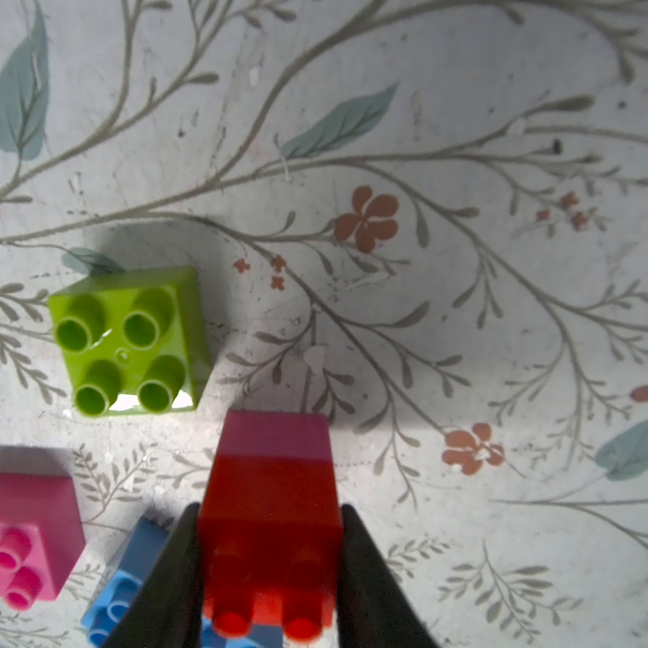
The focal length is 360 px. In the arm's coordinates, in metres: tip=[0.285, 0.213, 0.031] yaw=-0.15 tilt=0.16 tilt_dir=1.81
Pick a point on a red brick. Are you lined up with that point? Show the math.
Red brick: at (270, 534)
Spot straight below the gripper: (277, 524)
Gap right in the image ~ -0.001 m
Gap up in the image ~ 0.012 m, ignoring height (the point only appears below the landing spot because of the viewpoint)
Image right, in the arm's axes = (cos(yaw), sin(yaw)) = (cos(-0.15), sin(-0.15)) = (0.989, -0.149)
Image up, in the arm's axes = (-sin(yaw), cos(yaw)) = (0.149, 0.989)
Move = gap right * image right + gap up * image up = -0.001 * (0.989, -0.149) + 0.012 * (0.149, 0.989) = (0.001, 0.012) m
New position = tip + move = (0.285, 0.213) + (0.001, 0.012) = (0.286, 0.225) m
Length of the move = sqrt(0.001**2 + 0.012**2) = 0.012 m
Lined up (within 0.02 m)? 0.012 < 0.02, so yes
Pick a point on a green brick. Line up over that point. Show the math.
Green brick: at (128, 343)
Spot straight below the gripper: (277, 524)
Gap right in the image ~ -0.034 m
Gap up in the image ~ 0.046 m
Image right, in the arm's axes = (cos(yaw), sin(yaw)) = (cos(-0.15), sin(-0.15)) = (0.989, -0.149)
Image up, in the arm's axes = (-sin(yaw), cos(yaw)) = (0.149, 0.989)
Move = gap right * image right + gap up * image up = -0.034 * (0.989, -0.149) + 0.046 * (0.149, 0.989) = (-0.027, 0.051) m
New position = tip + move = (0.285, 0.213) + (-0.027, 0.051) = (0.258, 0.264) m
Length of the move = sqrt((-0.027)**2 + 0.051**2) = 0.058 m
Lined up before moving (within 0.02 m)? 0.058 >= 0.02, so no
